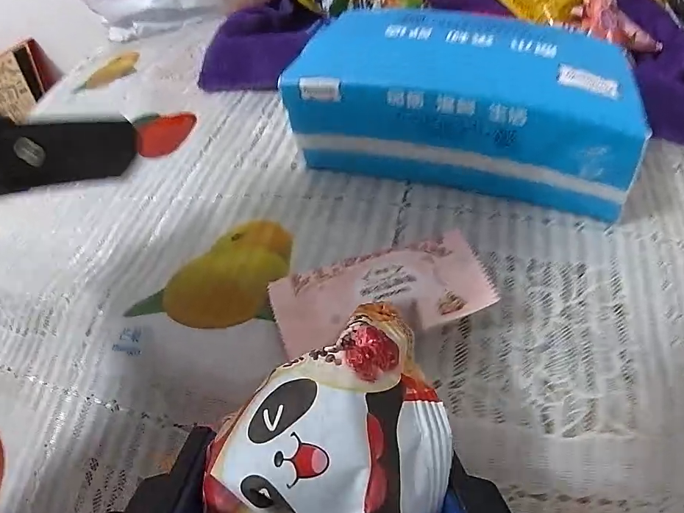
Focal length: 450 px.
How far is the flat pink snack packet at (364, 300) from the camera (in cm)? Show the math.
Physical size ≈ 7.7 cm
Endpoints: (276, 325), (485, 268)
Size in pixels = √((485 − 276)² + (325 − 268)²) = 217 px
Distance = focal length × physical size ÷ size in pixels = 450 × 7.7 ÷ 217 = 16.0 cm
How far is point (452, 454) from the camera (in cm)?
9.2
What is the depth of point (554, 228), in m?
0.17
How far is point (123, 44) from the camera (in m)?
0.42
